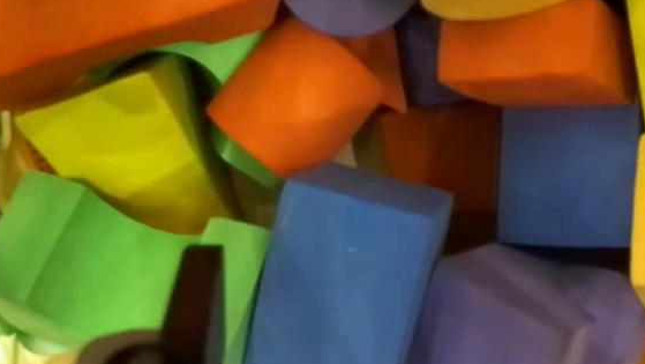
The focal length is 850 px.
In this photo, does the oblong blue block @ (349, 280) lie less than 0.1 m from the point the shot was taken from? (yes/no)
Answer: No
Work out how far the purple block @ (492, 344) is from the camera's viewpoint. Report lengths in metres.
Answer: Close to 0.208 m.
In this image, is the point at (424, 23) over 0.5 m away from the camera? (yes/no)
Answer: No
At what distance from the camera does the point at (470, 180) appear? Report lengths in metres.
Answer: Close to 0.261 m.
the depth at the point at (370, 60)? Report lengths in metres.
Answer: Roughly 0.235 m.
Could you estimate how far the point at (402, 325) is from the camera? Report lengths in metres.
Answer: Around 0.201 m.
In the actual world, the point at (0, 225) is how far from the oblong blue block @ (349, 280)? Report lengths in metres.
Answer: Best guess: 0.095 m.
